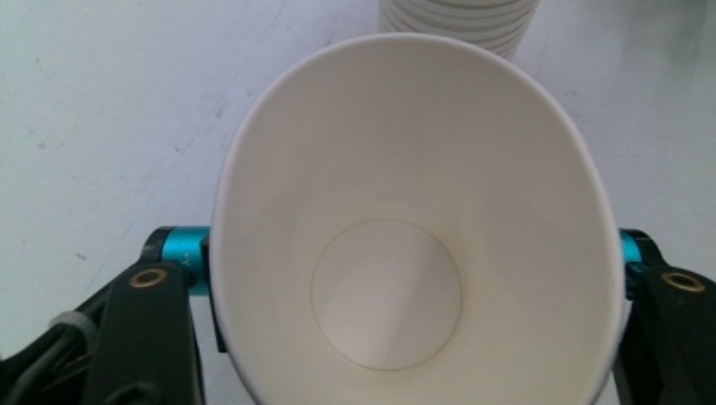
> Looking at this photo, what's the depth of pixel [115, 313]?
Approx. 61 millimetres
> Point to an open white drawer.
No open white drawer in this image
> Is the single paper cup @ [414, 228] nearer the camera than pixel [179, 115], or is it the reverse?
The single paper cup @ [414, 228]
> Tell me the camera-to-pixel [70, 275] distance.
Approx. 159 millimetres
